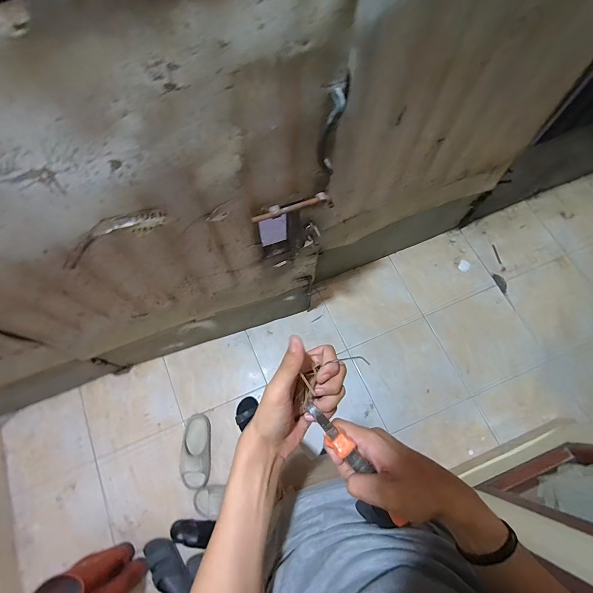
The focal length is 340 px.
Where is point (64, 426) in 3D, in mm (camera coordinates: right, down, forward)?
(-1085, 612, 1513)

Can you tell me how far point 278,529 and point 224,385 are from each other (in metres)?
1.136

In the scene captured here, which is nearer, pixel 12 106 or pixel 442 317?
pixel 12 106

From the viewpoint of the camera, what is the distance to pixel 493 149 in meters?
1.224

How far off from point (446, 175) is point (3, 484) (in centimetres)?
219.5

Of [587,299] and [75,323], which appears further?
[587,299]

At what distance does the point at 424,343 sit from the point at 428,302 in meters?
0.210

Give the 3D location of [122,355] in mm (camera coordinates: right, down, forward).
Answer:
(-762, 263, 1440)

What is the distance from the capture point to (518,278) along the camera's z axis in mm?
1774

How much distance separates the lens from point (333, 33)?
477 mm

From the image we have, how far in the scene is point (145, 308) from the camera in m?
1.052

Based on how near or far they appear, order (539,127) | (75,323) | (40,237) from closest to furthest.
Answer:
(40,237)
(75,323)
(539,127)

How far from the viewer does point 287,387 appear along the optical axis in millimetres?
325

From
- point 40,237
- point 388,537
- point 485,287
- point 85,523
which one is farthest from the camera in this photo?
point 485,287

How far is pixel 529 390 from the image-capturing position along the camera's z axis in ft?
5.111

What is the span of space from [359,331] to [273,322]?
0.410 m

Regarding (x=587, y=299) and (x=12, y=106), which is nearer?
(x=12, y=106)

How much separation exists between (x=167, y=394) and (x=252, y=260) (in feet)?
3.019

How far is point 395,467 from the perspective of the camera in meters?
0.326

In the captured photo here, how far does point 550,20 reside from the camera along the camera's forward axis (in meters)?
0.824

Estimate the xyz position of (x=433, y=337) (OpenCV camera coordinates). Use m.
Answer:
(0.643, 0.200, 1.636)

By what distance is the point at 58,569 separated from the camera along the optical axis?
1.339 metres

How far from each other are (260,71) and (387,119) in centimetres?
46.7
